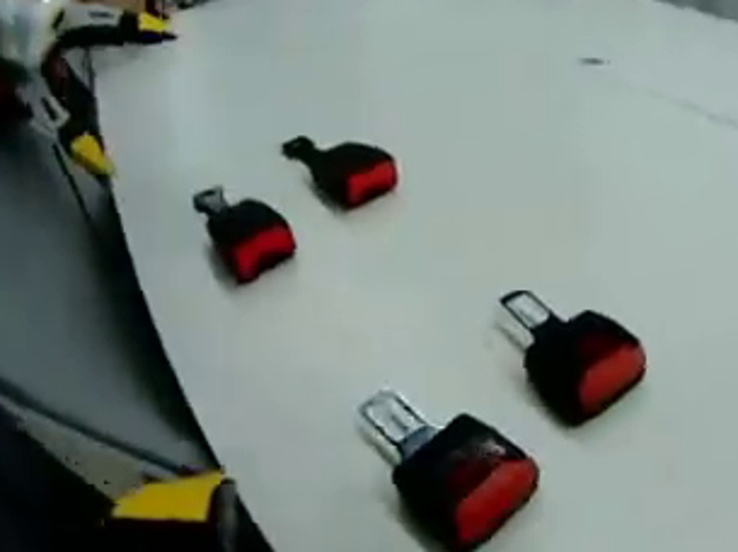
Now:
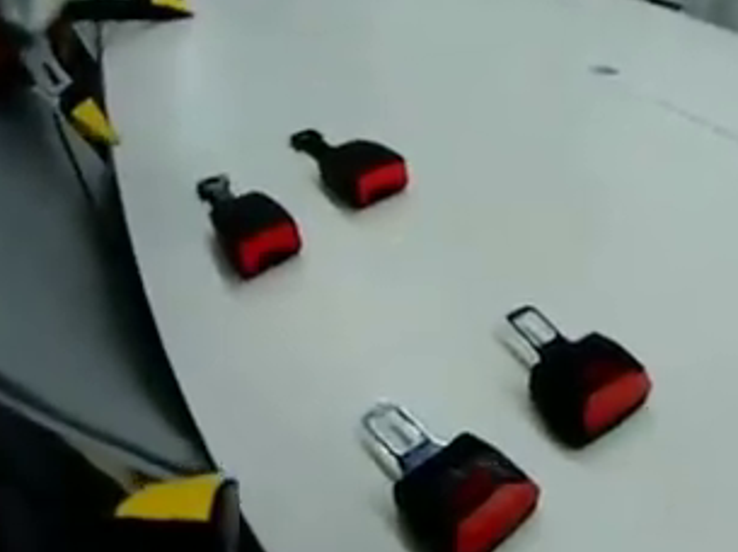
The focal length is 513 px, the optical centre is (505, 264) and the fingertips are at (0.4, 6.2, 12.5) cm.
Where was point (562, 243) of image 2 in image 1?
[553, 230]
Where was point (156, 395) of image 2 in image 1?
[158, 400]
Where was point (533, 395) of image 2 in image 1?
[529, 376]
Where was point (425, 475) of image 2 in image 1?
[424, 459]
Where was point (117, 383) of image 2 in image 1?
[120, 389]
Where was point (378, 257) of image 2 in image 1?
[371, 255]
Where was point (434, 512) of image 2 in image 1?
[434, 495]
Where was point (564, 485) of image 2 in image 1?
[564, 464]
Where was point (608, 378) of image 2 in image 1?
[603, 354]
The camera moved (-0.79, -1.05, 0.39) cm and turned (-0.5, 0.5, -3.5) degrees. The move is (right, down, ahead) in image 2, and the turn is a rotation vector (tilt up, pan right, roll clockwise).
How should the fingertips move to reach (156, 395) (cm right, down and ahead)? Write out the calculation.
Same point in image 1: (158, 400)
Lens distortion: too large to triangulate
Estimated depth ≈ 24.3 cm
Right of the camera ≈ -20.6 cm
Down from the camera ≈ 7.7 cm
Offset = (right, down, depth) − fingertips = (-20.6, 7.7, 24.3) − (0.4, 6.2, 12.5) = (-21.0, 1.5, 11.8) cm
Between the fingers? no
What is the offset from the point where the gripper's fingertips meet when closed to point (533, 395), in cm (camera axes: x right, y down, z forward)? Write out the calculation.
Same point in image 1: (529, 376)
Lens distortion: small
With the camera's turn undone = (529, 376) rotated by (0.5, -0.5, 3.5) degrees = (518, 372)
Shift in y = 372 − 395 = -23 px
Pixels from centre = 372 − 264 = 108 px
Depth = (focal length × move down − pixels from centre × move ahead) / shift = (513 × (-1.05) − 108 × 0.39) / (-23) = (-538.65 − 42.12) / (-23) = -580.77 / (-23) = 25.3 cm
Right of the camera ≈ 1.4 cm
Down from the camera ≈ 6.7 cm
Offset = (right, down, depth) − fingertips = (1.4, 6.7, 25.3) − (0.4, 6.2, 12.5) = (1.0, 0.5, 12.8) cm
Between the fingers? no
